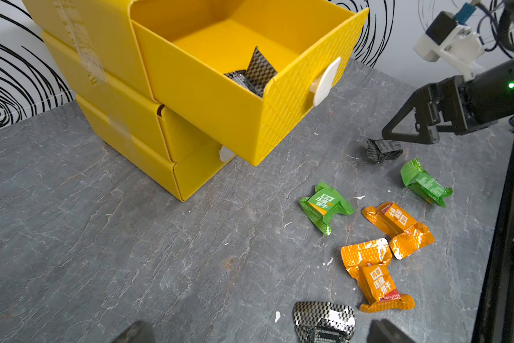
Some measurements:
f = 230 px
A rangefinder aimed at the green packet at (417,179) accidentally measured the black checkered foil packet at (325,323) instead. Is the resulting reading for the green packet at (417,179) too low or too high?
=> too low
To slide the black checkered foil packet at (325,323) away from the green packet at (417,179), which way do I push it, right or left, from the camera's view?
=> left
To bring the green packet at (417,179) and the gripper together by moving only the green packet at (417,179), which way should it go in the camera view: right or left?
=> left
Considering only the green packet at (417,179) and the black checkered foil packet at (325,323), is the black checkered foil packet at (325,323) in the foreground or the background?
=> the foreground
